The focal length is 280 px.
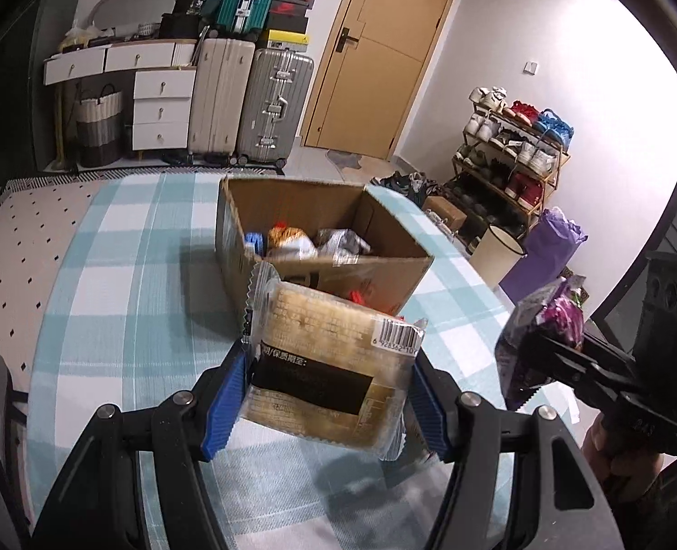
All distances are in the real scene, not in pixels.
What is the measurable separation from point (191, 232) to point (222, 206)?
0.110 meters

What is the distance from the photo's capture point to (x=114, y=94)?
3.065ft

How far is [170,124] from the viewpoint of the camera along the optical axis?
122.2 centimetres

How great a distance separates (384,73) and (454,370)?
244.0 cm

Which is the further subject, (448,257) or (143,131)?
(143,131)

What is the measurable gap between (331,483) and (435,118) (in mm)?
2649

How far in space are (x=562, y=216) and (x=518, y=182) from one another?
13.23 inches

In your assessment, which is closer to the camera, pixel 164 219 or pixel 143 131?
pixel 164 219

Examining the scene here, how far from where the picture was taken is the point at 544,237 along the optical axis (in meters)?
1.219

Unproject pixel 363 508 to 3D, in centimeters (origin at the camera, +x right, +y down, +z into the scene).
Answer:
(2.4, 20.1, 17.8)

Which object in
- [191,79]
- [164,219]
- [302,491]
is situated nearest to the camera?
[302,491]

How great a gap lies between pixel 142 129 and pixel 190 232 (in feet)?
4.693

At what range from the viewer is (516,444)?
59mm

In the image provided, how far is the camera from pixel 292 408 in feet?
0.321

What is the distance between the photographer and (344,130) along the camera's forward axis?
2221 millimetres

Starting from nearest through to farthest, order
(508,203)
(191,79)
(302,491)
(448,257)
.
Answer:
(302,491) < (448,257) < (191,79) < (508,203)

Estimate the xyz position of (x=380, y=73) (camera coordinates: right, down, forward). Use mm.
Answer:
(376, -1692, 1906)

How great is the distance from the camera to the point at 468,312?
421 mm

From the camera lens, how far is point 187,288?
0.947ft

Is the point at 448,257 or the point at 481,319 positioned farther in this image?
the point at 448,257

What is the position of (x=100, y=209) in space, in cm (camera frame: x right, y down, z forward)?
(-38.9, -10.8, 32.8)

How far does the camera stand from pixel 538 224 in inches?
49.38

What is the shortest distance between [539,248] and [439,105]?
1.594 m
